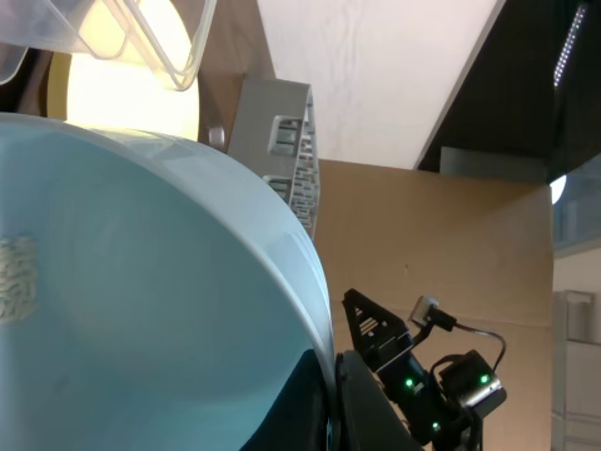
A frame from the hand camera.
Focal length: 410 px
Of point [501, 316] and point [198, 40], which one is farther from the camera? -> Point [501, 316].
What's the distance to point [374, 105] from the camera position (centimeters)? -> 90.4 centimeters.
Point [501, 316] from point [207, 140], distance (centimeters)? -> 99.6 centimeters.
